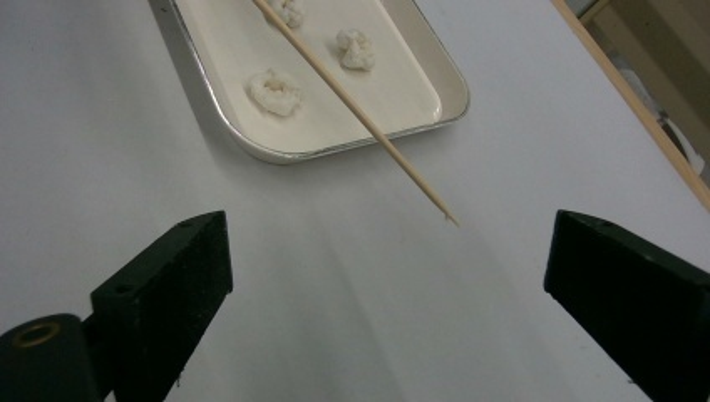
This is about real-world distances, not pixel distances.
What's the length of the vector from point [655, 381] to point [531, 114]? Tell me briefly. Approximately 239 mm.
How much distance separates the camera from point [208, 360]? Tell me briefly. Depth: 123 mm.
Estimate how far from the lens point [565, 231] is. Tell me briefly. Somewhere near 86 mm.
